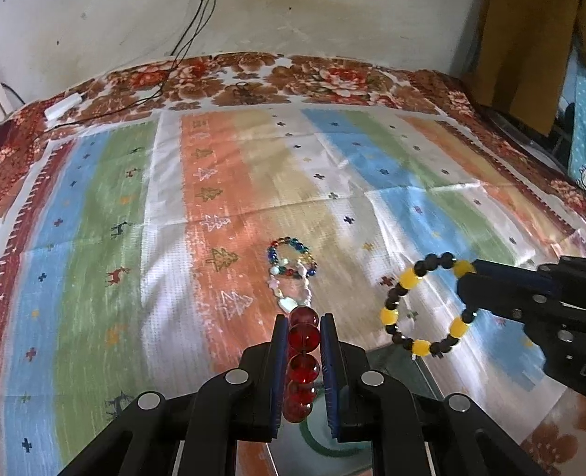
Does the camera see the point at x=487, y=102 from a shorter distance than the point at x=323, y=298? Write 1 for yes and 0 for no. 0
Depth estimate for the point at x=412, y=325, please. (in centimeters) 29.8 centimeters
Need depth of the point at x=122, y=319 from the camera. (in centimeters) 26.6 centimeters
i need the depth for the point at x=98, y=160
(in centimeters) 48.6 centimeters
